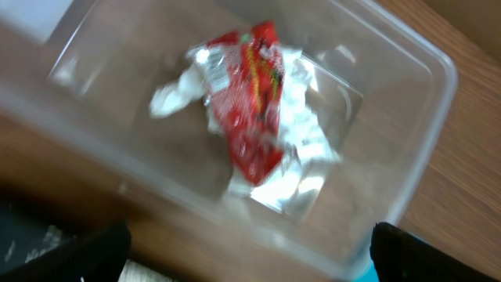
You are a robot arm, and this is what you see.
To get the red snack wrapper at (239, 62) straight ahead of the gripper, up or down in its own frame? up
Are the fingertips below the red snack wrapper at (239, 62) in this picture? yes
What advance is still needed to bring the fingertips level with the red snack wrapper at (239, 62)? 14.4 cm
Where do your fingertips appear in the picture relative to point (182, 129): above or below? below
